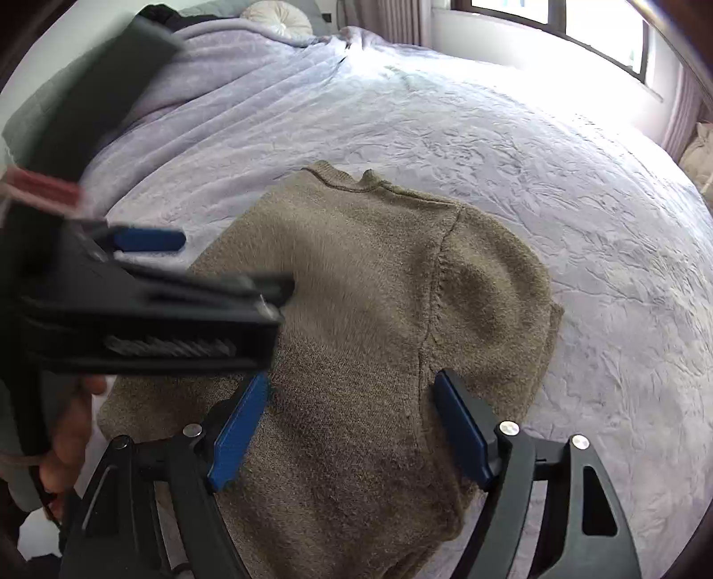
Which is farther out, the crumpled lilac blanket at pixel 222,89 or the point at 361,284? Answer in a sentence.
The crumpled lilac blanket at pixel 222,89 is farther.
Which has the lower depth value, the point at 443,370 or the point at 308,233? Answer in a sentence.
The point at 443,370 is in front.
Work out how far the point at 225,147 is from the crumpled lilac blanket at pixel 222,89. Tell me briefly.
Looks like 0.324 metres.
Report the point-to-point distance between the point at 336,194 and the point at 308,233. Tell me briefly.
Close to 0.057 metres.
